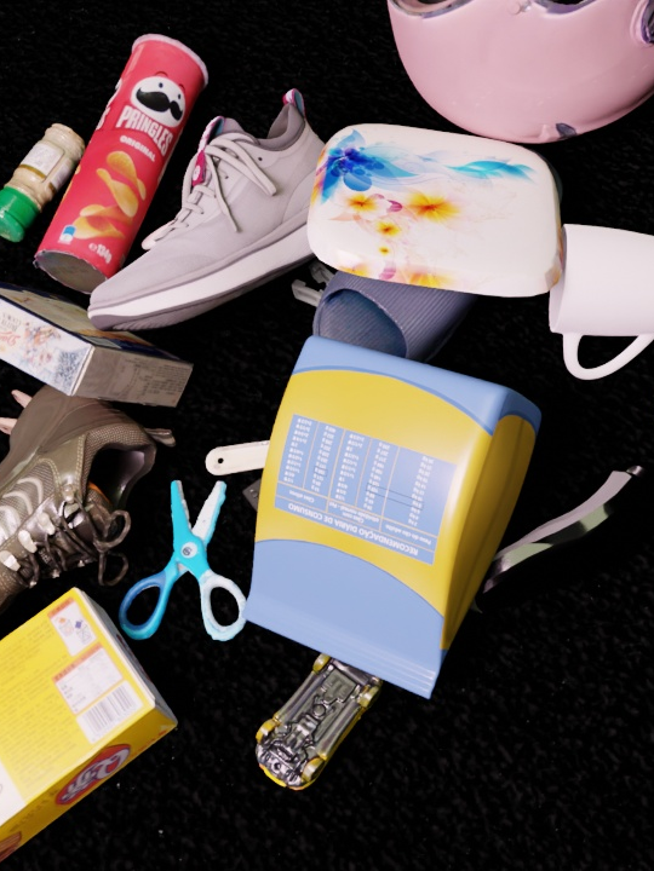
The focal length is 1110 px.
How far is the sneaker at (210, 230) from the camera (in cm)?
84.5
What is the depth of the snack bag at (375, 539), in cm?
75.2
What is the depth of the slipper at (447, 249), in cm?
85.6
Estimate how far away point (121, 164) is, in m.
0.923
